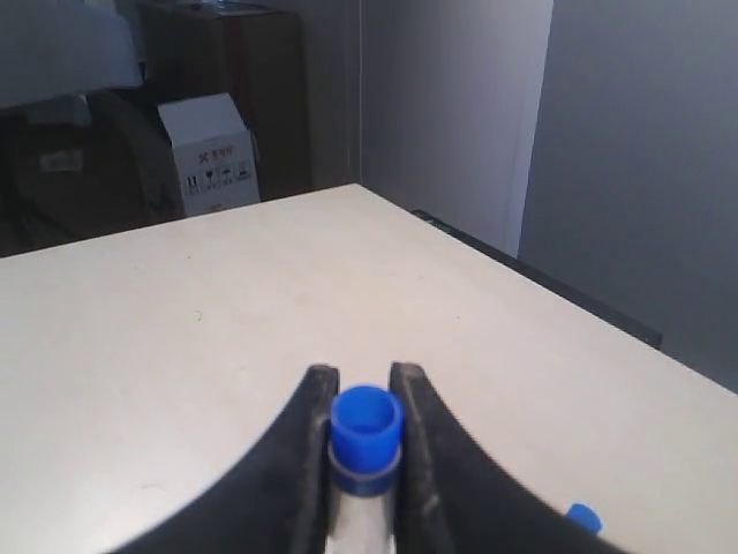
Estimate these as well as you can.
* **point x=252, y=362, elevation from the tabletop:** 0 mm.
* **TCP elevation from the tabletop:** 214 mm.
